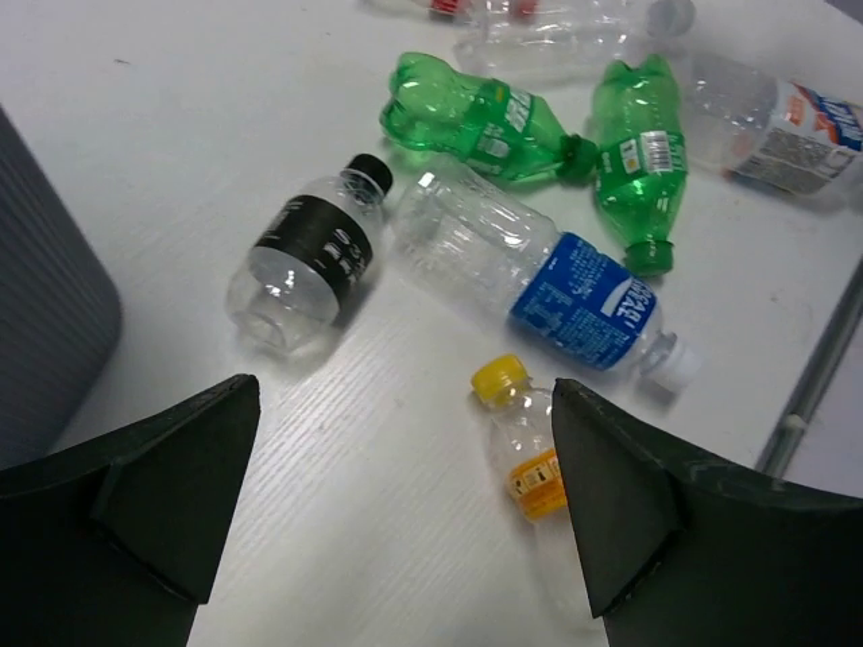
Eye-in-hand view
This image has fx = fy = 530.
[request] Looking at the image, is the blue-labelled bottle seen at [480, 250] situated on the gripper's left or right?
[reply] right
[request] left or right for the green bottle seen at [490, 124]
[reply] right
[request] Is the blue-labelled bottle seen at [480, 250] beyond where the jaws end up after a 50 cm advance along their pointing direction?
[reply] No.
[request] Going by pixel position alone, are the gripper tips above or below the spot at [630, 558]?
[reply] Above.
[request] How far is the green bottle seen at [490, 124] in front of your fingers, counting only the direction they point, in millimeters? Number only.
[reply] 249
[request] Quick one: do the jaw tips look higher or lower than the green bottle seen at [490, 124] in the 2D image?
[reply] Lower.
